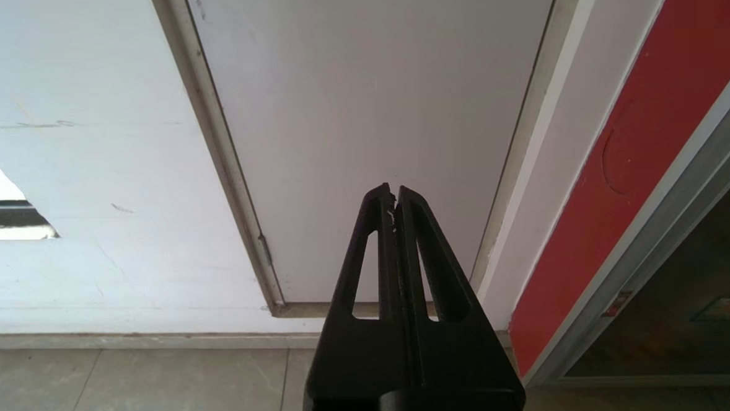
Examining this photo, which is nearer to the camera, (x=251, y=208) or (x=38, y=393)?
(x=251, y=208)

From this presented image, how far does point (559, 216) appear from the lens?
81.8 centimetres

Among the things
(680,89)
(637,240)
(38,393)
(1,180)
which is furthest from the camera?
(38,393)

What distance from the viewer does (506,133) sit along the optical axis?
727 mm

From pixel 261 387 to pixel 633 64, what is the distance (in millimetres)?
1173

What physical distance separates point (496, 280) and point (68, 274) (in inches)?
42.32

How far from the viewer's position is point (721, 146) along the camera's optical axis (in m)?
0.47

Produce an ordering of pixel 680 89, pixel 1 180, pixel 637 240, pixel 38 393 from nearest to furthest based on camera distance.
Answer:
1. pixel 680 89
2. pixel 637 240
3. pixel 1 180
4. pixel 38 393

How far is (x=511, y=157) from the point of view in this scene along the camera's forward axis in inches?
30.17

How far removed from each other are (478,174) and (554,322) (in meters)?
0.35

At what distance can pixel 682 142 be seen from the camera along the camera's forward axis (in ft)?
1.64

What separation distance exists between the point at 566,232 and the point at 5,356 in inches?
65.83

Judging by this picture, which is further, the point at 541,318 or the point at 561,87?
the point at 541,318

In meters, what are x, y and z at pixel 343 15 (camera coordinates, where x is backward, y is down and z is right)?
(-0.576, -0.270, -0.031)

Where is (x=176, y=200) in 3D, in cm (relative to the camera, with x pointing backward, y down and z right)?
(-79.6, -1.0, -37.7)

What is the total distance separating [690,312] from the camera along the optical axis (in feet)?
2.44

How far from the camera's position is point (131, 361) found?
123.3 centimetres

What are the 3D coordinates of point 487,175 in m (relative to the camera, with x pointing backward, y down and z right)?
(-0.798, -0.059, 0.240)

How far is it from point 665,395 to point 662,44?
1.05m

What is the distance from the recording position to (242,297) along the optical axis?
1.06 meters

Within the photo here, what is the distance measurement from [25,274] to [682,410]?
69.92 inches

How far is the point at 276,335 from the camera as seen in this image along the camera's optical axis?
47.82 inches

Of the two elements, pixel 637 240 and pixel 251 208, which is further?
pixel 251 208
